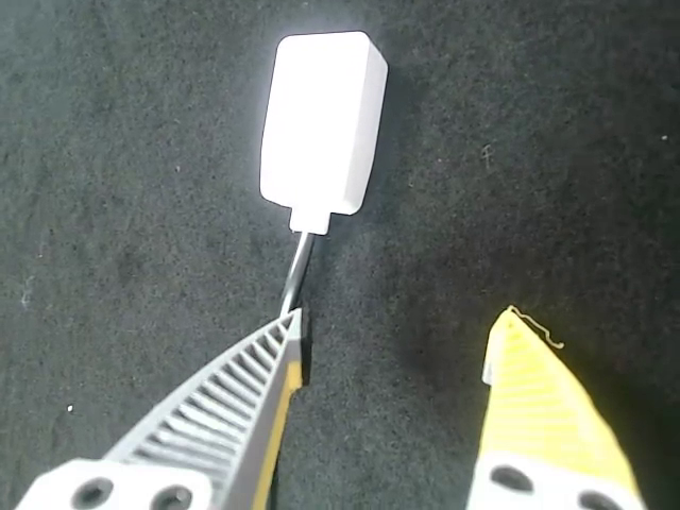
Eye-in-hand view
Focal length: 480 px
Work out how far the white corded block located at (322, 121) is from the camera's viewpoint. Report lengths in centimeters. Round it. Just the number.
14

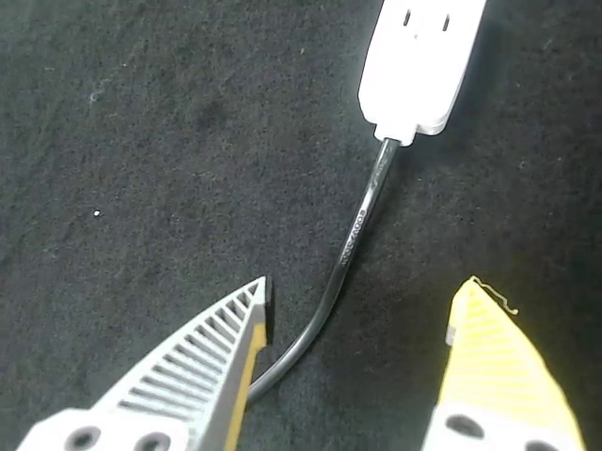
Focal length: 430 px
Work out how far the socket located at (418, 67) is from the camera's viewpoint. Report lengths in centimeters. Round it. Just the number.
13

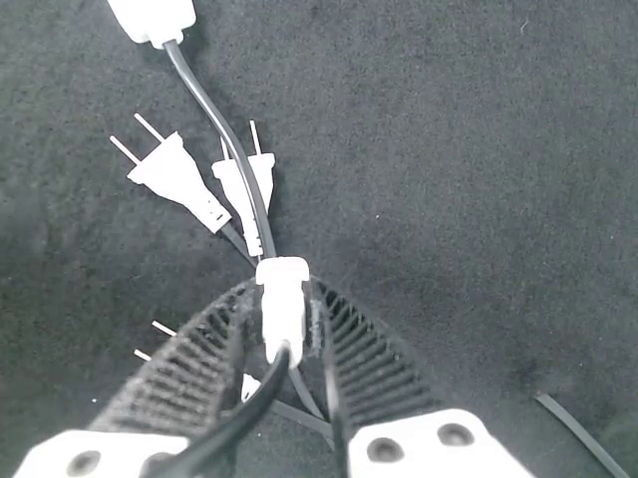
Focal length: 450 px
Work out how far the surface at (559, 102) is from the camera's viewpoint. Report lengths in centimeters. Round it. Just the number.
20

